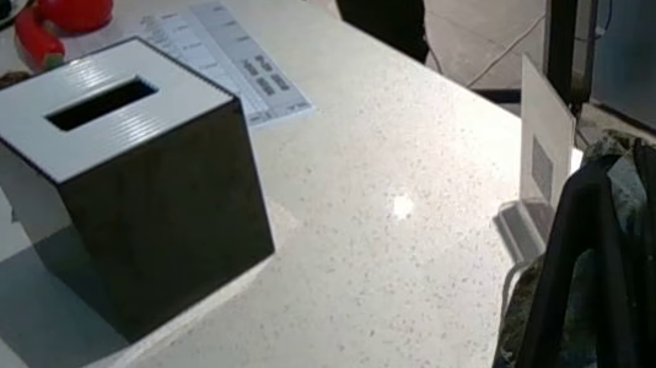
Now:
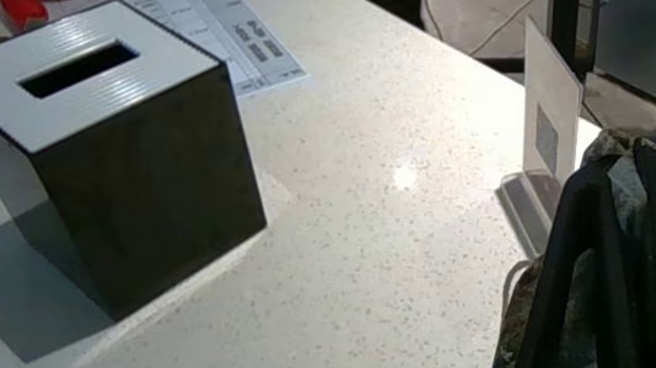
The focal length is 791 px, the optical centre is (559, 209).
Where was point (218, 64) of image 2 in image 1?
[232, 99]
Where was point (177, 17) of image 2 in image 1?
[188, 52]
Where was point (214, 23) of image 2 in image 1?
[223, 58]
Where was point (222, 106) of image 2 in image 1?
[236, 138]
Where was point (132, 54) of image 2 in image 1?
[150, 90]
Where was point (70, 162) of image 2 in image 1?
[94, 191]
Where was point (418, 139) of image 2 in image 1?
[419, 168]
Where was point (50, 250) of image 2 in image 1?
[69, 275]
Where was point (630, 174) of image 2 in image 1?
on the gripper
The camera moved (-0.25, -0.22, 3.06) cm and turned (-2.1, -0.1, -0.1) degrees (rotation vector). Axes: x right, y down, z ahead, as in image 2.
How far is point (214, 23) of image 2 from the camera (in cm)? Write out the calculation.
Match in image 1: (223, 58)
Lens distortion: small
Without the rotation = (223, 58) rotated by (2.1, 0.1, 0.1) degrees = (222, 27)
Parallax in x = 222 - 214 = 8 px, too small to triangulate
Estimated depth ~ 86.8 cm
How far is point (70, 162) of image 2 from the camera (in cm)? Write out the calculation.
Match in image 1: (94, 191)
Lens distortion: small
Without the rotation = (94, 191) rotated by (2.1, 0.1, 0.1) degrees = (95, 161)
Parallax in x = 95 - 70 = 25 px
Pixels from centre = 95 - 559 = -464 px
Depth = (focal length * move right - pixels from centre * move ahead) / parallax = (791 * (-0.25) - (-464) * 3.06) / 25 = (-197.75 - (-1419.84)) / 25 = 1222.09 / 25 = 48.9 cm
